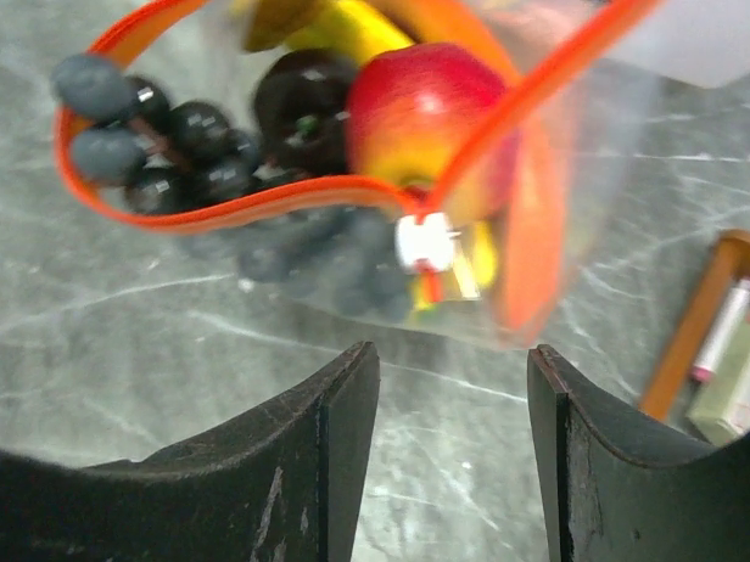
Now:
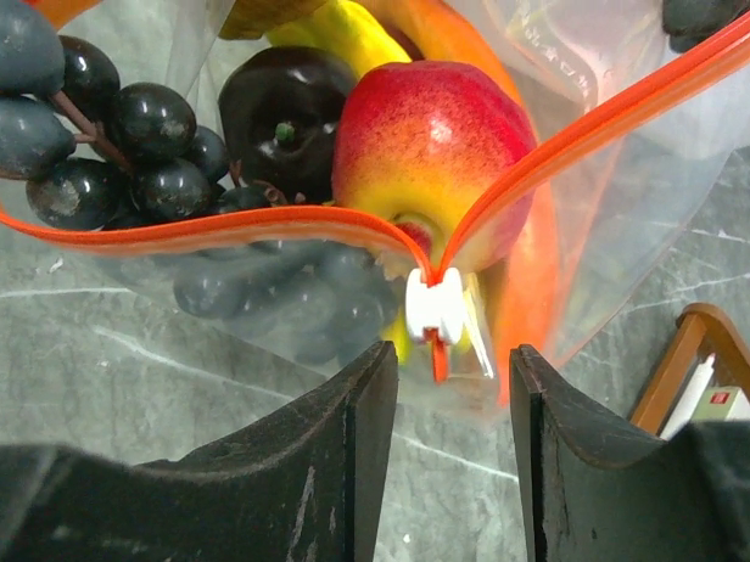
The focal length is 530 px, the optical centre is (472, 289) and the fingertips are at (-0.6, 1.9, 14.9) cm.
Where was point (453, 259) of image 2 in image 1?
[441, 206]
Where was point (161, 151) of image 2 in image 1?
[209, 152]
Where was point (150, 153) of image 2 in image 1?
[202, 155]
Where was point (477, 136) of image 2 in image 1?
[460, 105]
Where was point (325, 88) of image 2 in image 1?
[335, 82]
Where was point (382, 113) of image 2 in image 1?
[380, 97]
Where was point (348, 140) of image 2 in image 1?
[356, 123]
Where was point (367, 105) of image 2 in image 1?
[367, 92]
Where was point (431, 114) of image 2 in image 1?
[419, 92]
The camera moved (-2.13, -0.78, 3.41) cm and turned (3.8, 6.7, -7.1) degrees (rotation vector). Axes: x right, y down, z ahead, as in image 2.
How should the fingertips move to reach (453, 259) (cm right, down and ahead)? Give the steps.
In image 1: (441, 206)
Lens distortion: small
With the camera's turn undone = (441, 206) rotated by (-3.8, -6.7, 7.1) degrees = (387, 234)
Parallax in x = 387 - 453 = -66 px
Pixels from centre = 387 - 472 = -85 px
Depth = (focal length * move right - pixels from centre * move ahead) / parallax = (530 * (-2.13) - (-85) * 3.41) / (-66) = (-1128.9 - (-289.85)) / (-66) = -839.05 / (-66) = 12.7 cm
Right of the camera = (x - centre x) * depth / focal length = (453 - 472) * 12.7 / 530 = -0.5 cm
Down from the camera = (y - centre y) * depth / focal length = (259 - 289) * 12.7 / 530 = -0.7 cm
Offset = (right, down, depth) - fingertips = (-0.5, -0.7, 12.7) - (-0.6, 1.9, 14.9) = (0.1, -2.6, -2.2) cm
Between the fingers? no
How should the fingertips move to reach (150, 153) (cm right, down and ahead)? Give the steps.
In image 1: (202, 155)
Lens distortion: small
With the camera's turn undone = (202, 155) rotated by (-3.8, -6.7, 7.1) degrees = (142, 146)
Parallax in x = 142 - 150 = -8 px, too small to triangulate
Depth by eye ~ 13.0 cm
Right of the camera = (x - centre x) * depth / focal length = (150 - 472) * 13.0 / 530 = -7.9 cm
Down from the camera = (y - centre y) * depth / focal length = (153 - 289) * 13.0 / 530 = -3.3 cm
Offset = (right, down, depth) - fingertips = (-7.9, -3.3, 13.0) - (-0.6, 1.9, 14.9) = (-7.3, -5.2, -1.9) cm
Between the fingers? no
